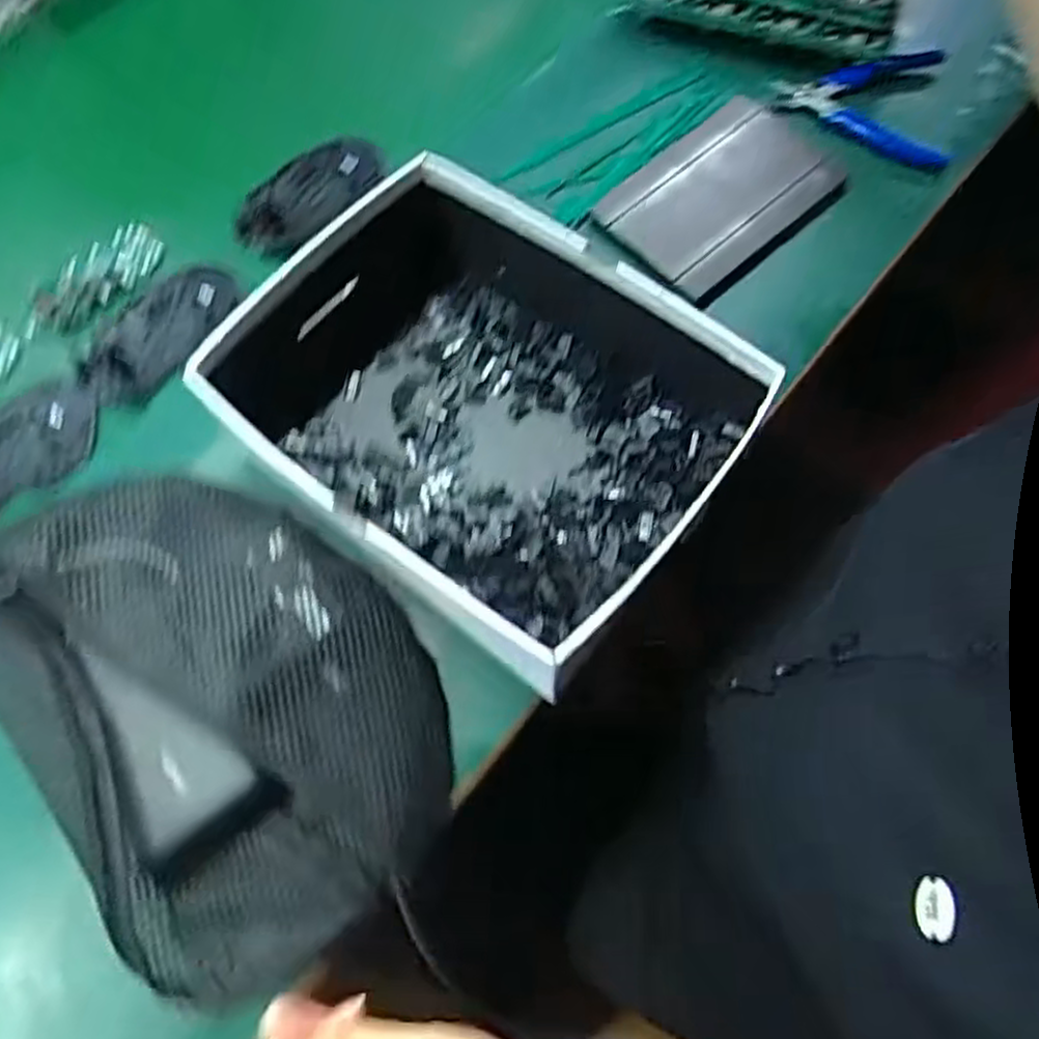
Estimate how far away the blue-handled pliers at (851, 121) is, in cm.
59.4
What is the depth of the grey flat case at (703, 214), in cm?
55.8
